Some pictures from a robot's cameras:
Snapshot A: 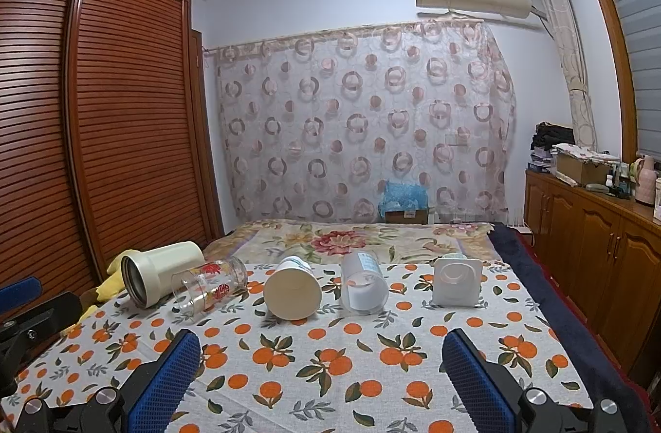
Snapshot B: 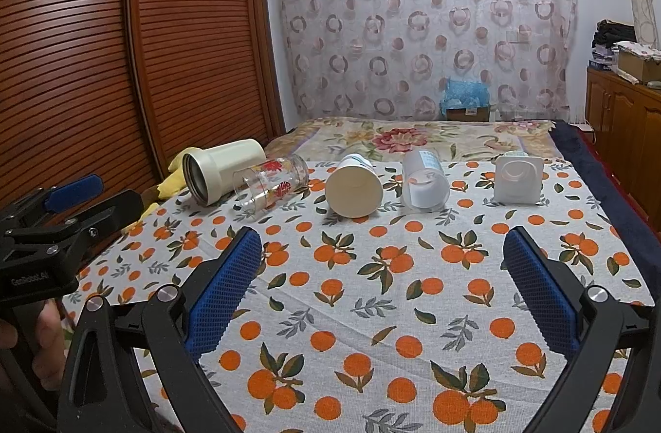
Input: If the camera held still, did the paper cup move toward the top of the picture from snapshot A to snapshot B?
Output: yes
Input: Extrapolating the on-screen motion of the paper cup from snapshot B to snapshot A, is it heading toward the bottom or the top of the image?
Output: the bottom
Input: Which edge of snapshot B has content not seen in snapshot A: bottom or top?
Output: bottom
